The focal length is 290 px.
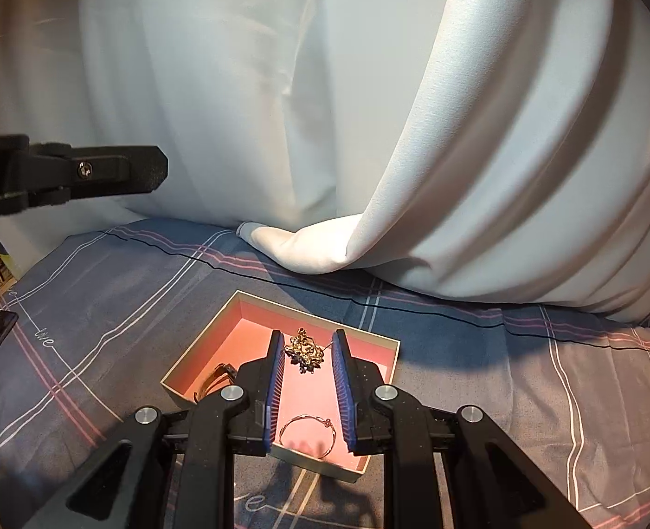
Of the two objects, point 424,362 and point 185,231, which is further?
point 185,231

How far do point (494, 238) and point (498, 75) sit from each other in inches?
7.06

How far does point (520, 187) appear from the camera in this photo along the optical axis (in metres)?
0.199

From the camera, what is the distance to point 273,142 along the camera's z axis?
376 mm

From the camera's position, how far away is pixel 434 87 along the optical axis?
0.146 meters

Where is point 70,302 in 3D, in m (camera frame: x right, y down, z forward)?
(-0.435, 0.065, 0.343)

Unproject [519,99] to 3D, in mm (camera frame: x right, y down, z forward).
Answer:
(154, -127, 156)

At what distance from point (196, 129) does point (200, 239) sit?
0.231 meters

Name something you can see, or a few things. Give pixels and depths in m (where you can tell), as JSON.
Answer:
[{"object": "sheet", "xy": [302, 248], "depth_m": 0.346}, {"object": "thin ring bracelet", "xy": [309, 434]}, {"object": "white curtain", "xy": [353, 127], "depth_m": 0.284}, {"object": "bangle", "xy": [219, 376]}]

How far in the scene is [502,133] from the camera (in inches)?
7.17

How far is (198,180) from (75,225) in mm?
401

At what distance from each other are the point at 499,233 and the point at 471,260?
0.151 ft

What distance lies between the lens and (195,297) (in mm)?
391

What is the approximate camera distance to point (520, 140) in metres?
0.177

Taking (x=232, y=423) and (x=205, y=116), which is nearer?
(x=232, y=423)

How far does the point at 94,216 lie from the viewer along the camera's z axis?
1.701ft

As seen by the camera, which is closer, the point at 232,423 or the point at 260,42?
the point at 232,423

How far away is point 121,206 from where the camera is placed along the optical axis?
558 mm
